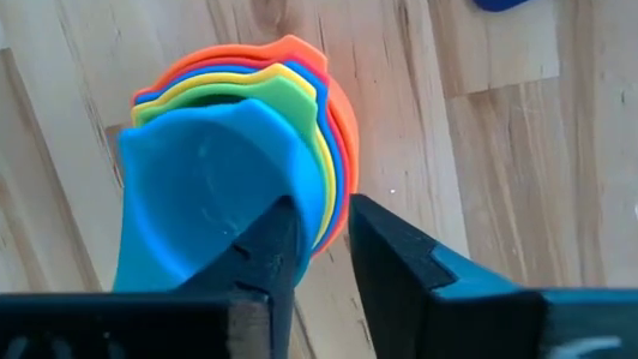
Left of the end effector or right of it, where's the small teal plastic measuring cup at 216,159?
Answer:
Left
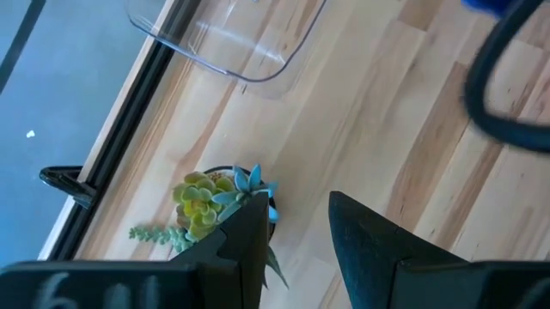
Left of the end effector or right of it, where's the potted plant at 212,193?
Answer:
Left
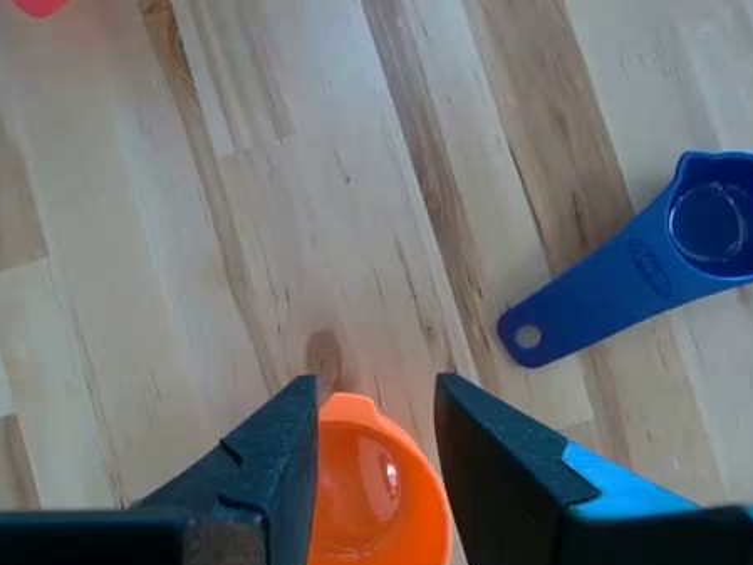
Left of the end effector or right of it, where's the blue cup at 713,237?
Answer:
Right
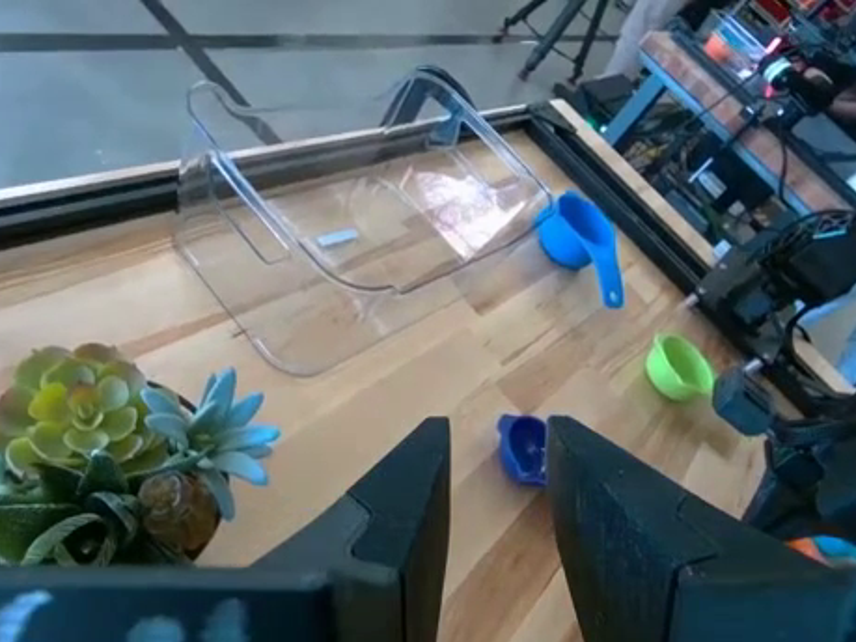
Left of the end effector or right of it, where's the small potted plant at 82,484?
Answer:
Left
